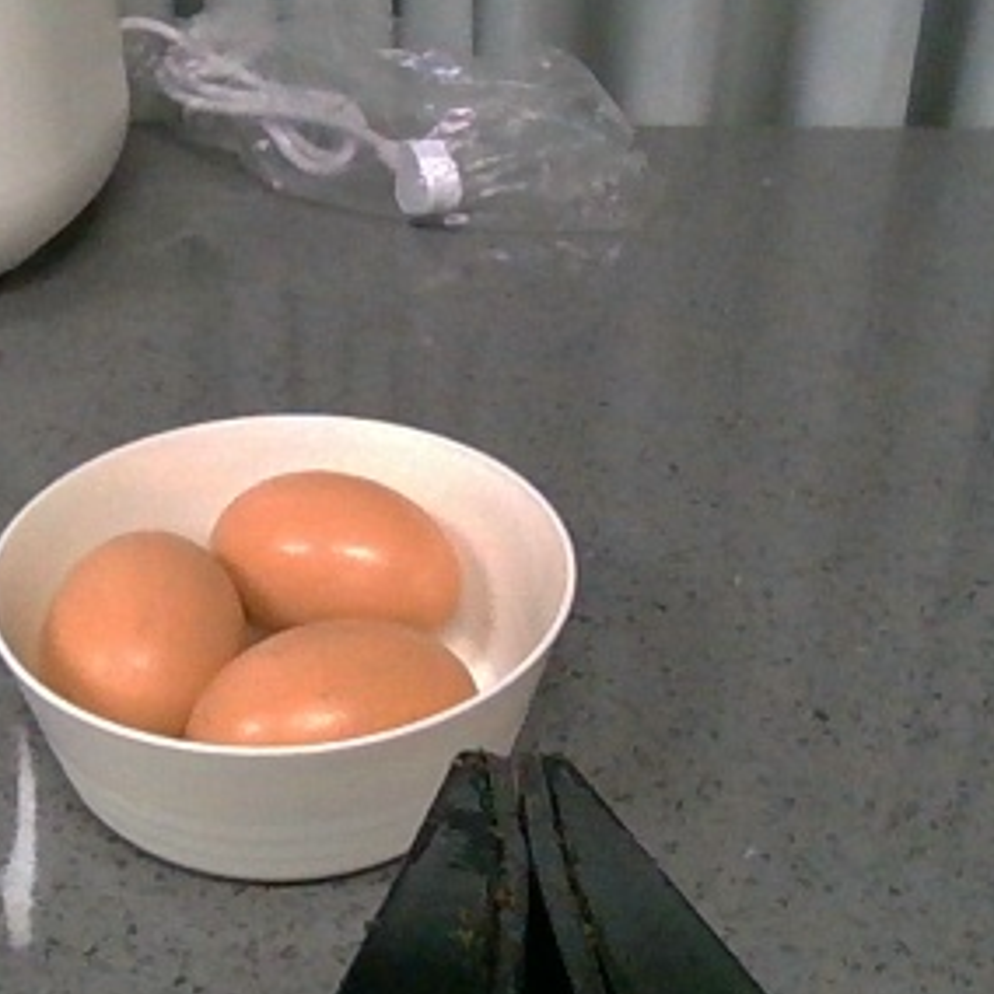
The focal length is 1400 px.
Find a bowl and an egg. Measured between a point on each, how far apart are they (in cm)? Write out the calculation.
Bowl: at (334, 810), depth ≈ 24.9 cm
Egg: at (327, 680), depth ≈ 25.6 cm
Difference across the image ≈ 2.2 cm
Depth difference = 25.6 - 24.9 = 0.7 cm
Distance = √(difference across the image² + depth difference²) = √(2.2² + 0.7²) = 2.3 cm
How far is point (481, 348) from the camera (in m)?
0.482
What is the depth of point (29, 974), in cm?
25.3
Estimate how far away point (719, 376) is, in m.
0.462
